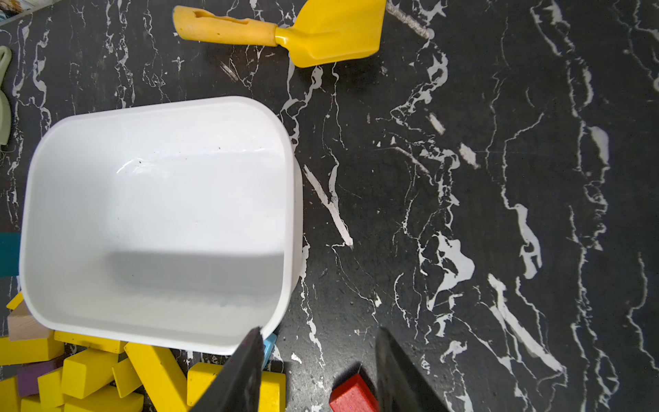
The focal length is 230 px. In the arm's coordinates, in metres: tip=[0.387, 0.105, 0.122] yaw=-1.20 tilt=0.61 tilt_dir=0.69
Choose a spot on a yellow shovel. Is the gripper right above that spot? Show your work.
Yellow shovel: at (335, 32)
Going straight down, the gripper lands at: (347, 286)
Gap right in the image ≈ -0.007 m
Gap up in the image ≈ 0.210 m
Image right, in the arm's axes = (cos(yaw), sin(yaw)) = (cos(-1.20), sin(-1.20)) = (0.362, -0.932)
Image up, in the arm's axes = (-sin(yaw), cos(yaw)) = (0.932, 0.362)
Move = gap right · image right + gap up · image up = -0.007 · (0.362, -0.932) + 0.210 · (0.932, 0.362) = (0.193, 0.083) m
Target = tip + move = (0.387, 0.105) + (0.193, 0.083) = (0.580, 0.188) m
Distance to move = √(0.193² + 0.083²) = 0.210 m
Lined up (within 0.02 m)? 0.210 ≥ 0.02, so no
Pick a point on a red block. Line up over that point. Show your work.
Red block: at (351, 398)
Going straight down, the gripper lands at: (347, 286)
Gap right in the image ≈ 0.004 m
Gap up in the image ≈ -0.076 m
Image right, in the arm's axes = (cos(yaw), sin(yaw)) = (cos(-1.20), sin(-1.20)) = (0.362, -0.932)
Image up, in the arm's axes = (-sin(yaw), cos(yaw)) = (0.932, 0.362)
Move = gap right · image right + gap up · image up = 0.004 · (0.362, -0.932) + (-0.076) · (0.932, 0.362) = (-0.069, -0.031) m
Target = tip + move = (0.387, 0.105) + (-0.069, -0.031) = (0.318, 0.074) m
Distance to move = √((-0.069)² + (-0.031)²) = 0.076 m
Lined up already (within 0.02 m)? 0.076 ≥ 0.02, so no
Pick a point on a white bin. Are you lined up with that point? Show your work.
White bin: at (161, 239)
Going straight down, the gripper lands at: (347, 286)
Gap right in the image ≈ -0.191 m
Gap up in the image ≈ 0.036 m
Image right, in the arm's axes = (cos(yaw), sin(yaw)) = (cos(-1.20), sin(-1.20)) = (0.362, -0.932)
Image up, in the arm's axes = (-sin(yaw), cos(yaw)) = (0.932, 0.362)
Move = gap right · image right + gap up · image up = -0.191 · (0.362, -0.932) + 0.036 · (0.932, 0.362) = (-0.036, 0.191) m
Target = tip + move = (0.387, 0.105) + (-0.036, 0.191) = (0.351, 0.296) m
Distance to move = √((-0.036)² + 0.191²) = 0.194 m
Lined up (within 0.02 m)? 0.194 ≥ 0.02, so no
